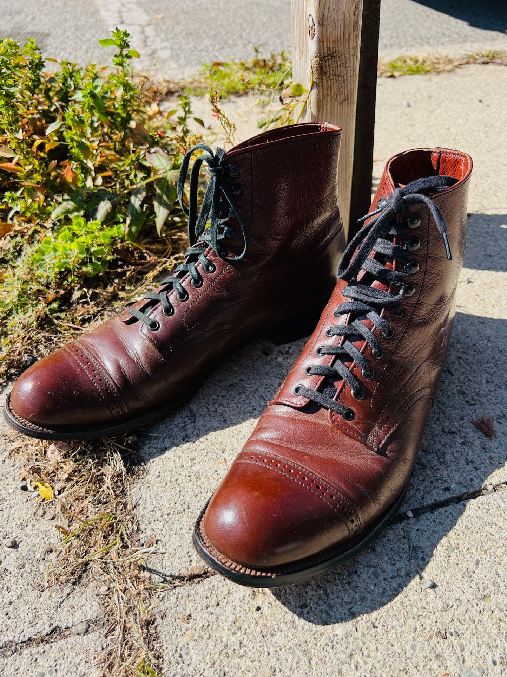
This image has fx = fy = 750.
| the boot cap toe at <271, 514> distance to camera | 39.5 cm |
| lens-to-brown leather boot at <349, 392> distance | 43.8 cm |
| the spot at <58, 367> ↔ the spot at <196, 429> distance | 10.2 cm |
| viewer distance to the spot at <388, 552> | 43.4 cm |
